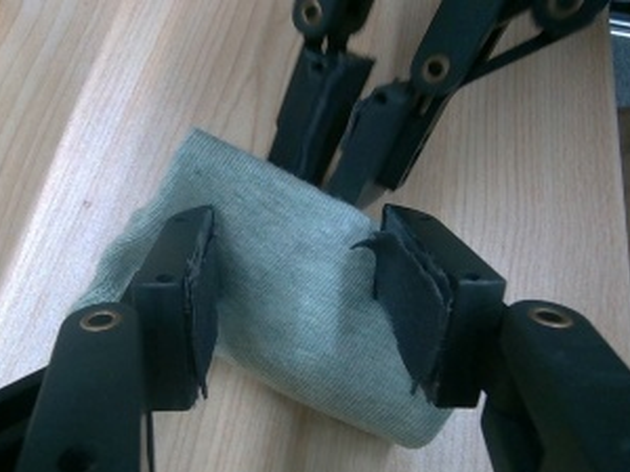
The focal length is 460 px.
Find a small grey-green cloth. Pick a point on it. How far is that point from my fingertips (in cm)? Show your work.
Where the fingertips would meet: pixel (305, 282), depth ≈ 11.4 cm
Small grey-green cloth: pixel (305, 334), depth ≈ 10.1 cm
Forward = object depth - fingertip depth = 10.1 - 11.4 = -1.3 cm
Right of the fingertips ≈ -0.1 cm
Down from the fingertips ≈ 1.1 cm
Straight-line distance = √(forward² + right² + down²) = √((-1.3)² + (-0.1)² + 1.1²) = 1.7 cm
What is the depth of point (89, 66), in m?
0.156
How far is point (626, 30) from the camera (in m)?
0.948
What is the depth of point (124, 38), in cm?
16.0
